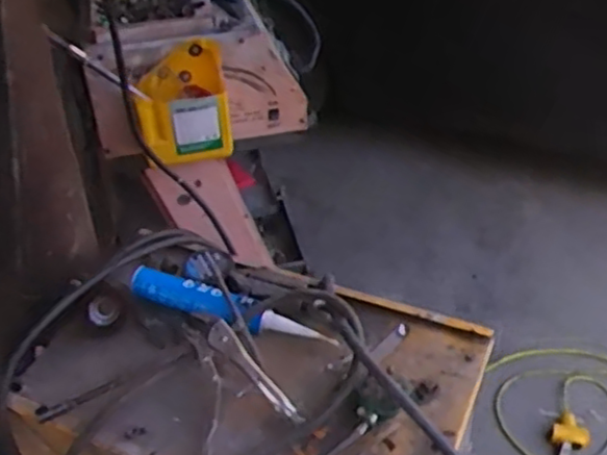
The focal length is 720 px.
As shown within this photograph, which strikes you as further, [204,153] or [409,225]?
[409,225]

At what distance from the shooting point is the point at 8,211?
93.4 cm

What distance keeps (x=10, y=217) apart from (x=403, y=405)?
566 millimetres

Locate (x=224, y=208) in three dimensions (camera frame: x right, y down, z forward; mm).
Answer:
(-188, -45, 1709)

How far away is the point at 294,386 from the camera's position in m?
1.01

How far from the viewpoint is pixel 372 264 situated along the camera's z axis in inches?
85.58

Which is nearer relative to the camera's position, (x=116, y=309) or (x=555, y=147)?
(x=116, y=309)

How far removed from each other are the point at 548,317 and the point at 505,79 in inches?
29.34

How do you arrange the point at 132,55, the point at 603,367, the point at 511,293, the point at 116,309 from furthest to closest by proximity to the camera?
1. the point at 511,293
2. the point at 603,367
3. the point at 132,55
4. the point at 116,309

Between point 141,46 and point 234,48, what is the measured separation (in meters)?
0.19

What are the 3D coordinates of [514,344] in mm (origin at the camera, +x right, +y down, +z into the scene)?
(608, 335, 2065)

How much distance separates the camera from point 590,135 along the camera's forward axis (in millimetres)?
2251

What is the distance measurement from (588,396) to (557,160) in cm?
80.0

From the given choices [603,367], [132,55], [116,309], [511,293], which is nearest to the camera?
[116,309]

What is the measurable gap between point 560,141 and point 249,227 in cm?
110.1

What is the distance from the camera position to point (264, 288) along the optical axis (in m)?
1.07

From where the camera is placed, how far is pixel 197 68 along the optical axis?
4.916 ft

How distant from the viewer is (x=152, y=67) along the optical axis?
142.4cm

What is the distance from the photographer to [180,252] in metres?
1.16

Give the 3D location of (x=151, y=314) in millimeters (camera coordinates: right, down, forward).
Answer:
(-224, 129, 1058)

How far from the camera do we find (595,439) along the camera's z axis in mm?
1704

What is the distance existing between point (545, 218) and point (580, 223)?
107 millimetres
